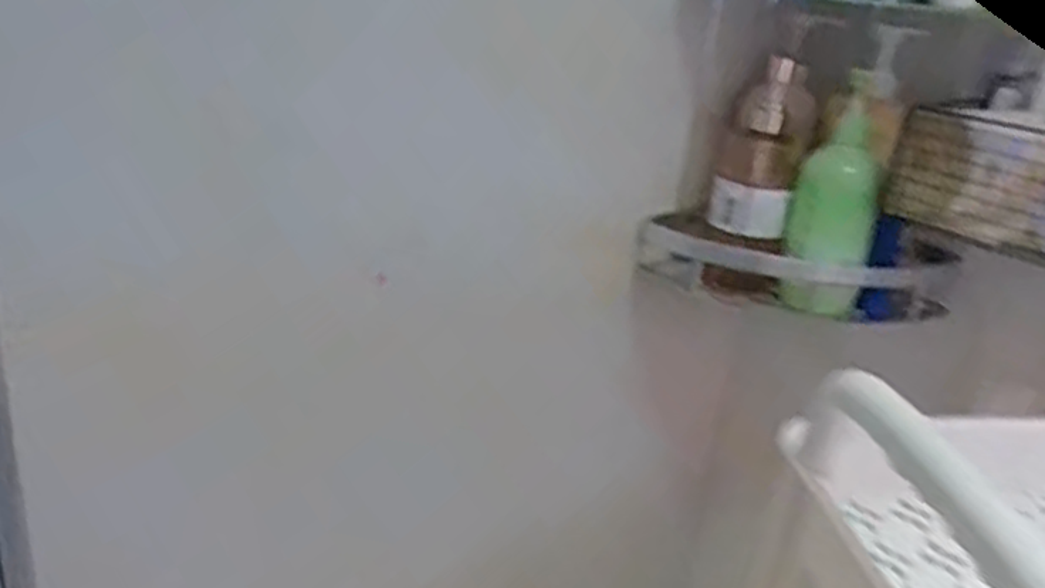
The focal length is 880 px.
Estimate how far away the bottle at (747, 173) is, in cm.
84.6
